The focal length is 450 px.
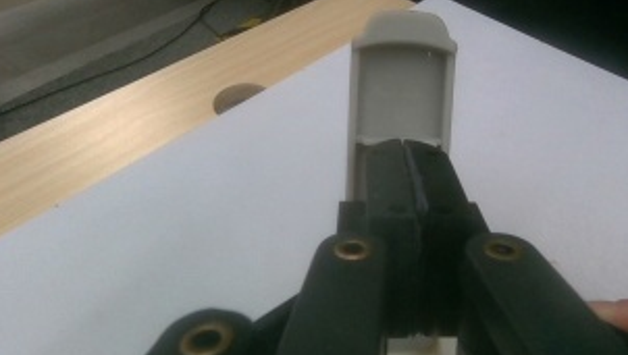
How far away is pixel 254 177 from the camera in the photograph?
30.4cm

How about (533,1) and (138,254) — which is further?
(533,1)

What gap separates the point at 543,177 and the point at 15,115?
4.853 ft

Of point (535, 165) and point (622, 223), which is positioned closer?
point (622, 223)

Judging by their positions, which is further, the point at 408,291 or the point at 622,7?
the point at 622,7

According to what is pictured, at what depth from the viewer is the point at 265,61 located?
428 millimetres

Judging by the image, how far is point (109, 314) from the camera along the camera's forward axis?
9.62 inches

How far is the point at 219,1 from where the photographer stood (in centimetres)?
180.1

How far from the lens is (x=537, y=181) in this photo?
0.303m

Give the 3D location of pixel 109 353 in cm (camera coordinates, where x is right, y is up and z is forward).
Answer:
(-9.8, -8.5, 23.2)

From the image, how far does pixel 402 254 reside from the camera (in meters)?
0.080

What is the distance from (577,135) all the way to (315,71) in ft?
0.715

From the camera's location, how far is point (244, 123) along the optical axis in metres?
0.337

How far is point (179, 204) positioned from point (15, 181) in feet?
0.425

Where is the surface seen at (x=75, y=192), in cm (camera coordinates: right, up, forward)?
(-16.2, -0.9, 32.7)

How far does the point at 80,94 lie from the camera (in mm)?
1433

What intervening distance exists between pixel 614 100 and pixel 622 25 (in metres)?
0.332
